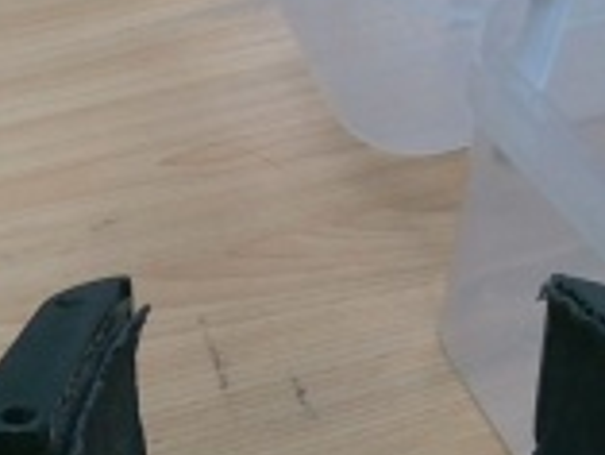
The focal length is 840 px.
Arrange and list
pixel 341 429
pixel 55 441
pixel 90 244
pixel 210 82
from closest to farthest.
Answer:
pixel 55 441 → pixel 341 429 → pixel 90 244 → pixel 210 82

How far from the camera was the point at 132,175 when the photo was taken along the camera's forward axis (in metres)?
0.318

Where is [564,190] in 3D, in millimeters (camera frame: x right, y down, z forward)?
(53, -7, 175)

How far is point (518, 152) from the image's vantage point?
0.188 metres

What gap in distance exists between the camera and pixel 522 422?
0.229 m

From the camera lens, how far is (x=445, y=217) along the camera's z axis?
0.306 m

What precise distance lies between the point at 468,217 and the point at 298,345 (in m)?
0.068

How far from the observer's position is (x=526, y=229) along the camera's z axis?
0.672 ft

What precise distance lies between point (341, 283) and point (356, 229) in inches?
1.07

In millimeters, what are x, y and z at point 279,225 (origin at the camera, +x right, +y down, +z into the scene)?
(-9, 0, 301)

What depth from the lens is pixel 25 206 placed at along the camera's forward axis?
11.96 inches

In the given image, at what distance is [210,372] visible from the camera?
9.98 inches

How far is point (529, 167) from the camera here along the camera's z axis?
18.4 centimetres

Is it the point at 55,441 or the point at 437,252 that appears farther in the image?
the point at 437,252

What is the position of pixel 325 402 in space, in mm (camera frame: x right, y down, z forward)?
(7, 52, 246)

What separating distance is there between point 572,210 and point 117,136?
8.20 inches

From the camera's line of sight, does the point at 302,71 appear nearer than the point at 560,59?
No

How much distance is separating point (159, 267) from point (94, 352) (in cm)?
20.1

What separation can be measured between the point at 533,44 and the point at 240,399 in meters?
0.127

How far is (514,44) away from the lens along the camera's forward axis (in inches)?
7.72

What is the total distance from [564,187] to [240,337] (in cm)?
12.3

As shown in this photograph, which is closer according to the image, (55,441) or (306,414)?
(55,441)

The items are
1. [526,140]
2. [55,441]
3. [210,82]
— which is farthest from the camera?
[210,82]
